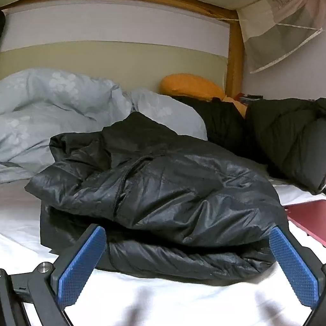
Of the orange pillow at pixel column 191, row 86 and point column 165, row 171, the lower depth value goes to point column 165, row 171.
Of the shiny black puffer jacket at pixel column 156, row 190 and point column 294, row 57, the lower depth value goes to the shiny black puffer jacket at pixel column 156, row 190.
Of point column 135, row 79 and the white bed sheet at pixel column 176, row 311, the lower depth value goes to the white bed sheet at pixel column 176, row 311.
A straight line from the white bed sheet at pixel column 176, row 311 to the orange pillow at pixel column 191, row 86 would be 93.4 centimetres long.
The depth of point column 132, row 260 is 17.4 centimetres.
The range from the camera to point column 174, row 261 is 16.5 centimetres.
